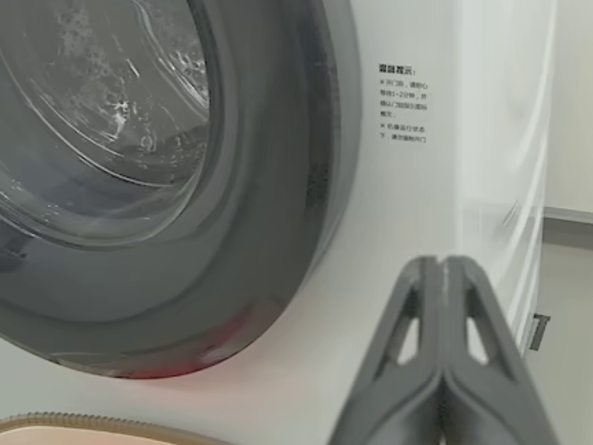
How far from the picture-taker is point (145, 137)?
51.7 centimetres

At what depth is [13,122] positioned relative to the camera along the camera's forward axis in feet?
1.907

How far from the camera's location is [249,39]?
37.3 centimetres

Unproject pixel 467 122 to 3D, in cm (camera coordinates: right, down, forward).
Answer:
(9.7, -5.7, 37.3)

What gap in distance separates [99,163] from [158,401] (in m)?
0.201

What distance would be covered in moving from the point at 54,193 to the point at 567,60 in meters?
0.700

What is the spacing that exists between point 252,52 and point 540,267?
2.487ft

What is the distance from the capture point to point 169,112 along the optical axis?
494 mm

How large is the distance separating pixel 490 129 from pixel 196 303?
227 millimetres

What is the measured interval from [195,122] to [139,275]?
11.5cm

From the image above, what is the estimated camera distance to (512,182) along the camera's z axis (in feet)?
1.824

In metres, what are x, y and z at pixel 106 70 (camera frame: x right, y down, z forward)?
(-0.133, -0.107, 0.514)

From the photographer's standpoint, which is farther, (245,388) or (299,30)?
(245,388)

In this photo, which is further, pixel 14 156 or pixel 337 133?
pixel 14 156

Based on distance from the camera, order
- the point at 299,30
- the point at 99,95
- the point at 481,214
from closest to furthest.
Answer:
the point at 299,30
the point at 481,214
the point at 99,95

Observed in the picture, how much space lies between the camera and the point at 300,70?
357 millimetres

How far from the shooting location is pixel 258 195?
407 millimetres

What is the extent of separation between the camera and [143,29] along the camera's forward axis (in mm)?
476

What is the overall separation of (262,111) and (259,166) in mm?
33

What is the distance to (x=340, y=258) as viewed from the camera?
440 mm

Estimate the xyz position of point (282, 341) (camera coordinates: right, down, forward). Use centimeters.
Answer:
(-1.0, 8.8, 49.5)

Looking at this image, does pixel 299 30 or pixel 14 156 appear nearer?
pixel 299 30

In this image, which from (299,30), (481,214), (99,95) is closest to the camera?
(299,30)
